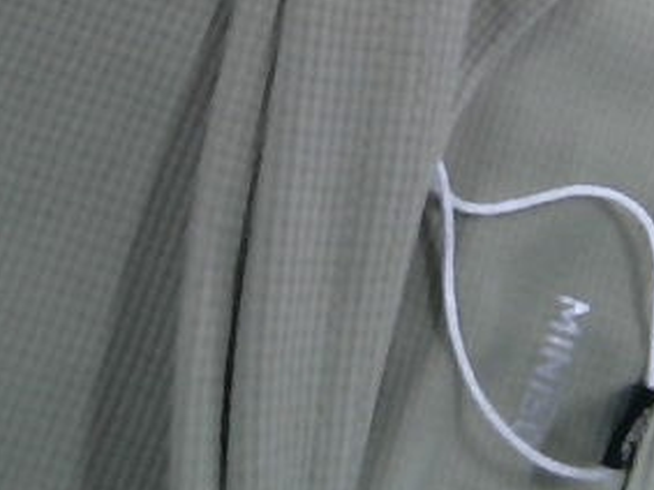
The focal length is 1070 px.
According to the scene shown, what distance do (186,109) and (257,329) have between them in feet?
0.12

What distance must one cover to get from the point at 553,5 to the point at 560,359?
0.189 feet

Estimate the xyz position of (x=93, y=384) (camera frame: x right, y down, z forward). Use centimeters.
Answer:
(-3.5, 2.1, 16.1)

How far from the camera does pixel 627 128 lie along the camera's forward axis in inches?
7.03

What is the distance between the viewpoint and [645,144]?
0.18m

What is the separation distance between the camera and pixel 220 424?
0.17 metres

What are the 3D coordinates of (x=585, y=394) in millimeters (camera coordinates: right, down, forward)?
(42, 24, 181)

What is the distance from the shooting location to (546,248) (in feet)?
0.58

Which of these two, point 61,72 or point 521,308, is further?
point 521,308

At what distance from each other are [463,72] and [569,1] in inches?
0.81

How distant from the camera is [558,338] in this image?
179 millimetres

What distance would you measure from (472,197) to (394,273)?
0.02 meters

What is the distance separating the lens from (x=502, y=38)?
0.554ft

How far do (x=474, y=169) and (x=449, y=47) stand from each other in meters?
0.02

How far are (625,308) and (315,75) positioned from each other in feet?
0.21

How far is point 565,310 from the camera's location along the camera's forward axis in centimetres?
17.9

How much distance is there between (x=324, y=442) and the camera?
0.17m

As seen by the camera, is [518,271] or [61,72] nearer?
[61,72]

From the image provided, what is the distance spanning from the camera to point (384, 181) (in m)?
0.17

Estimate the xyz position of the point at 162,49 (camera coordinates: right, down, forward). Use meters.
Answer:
(-0.025, -0.030, 0.159)
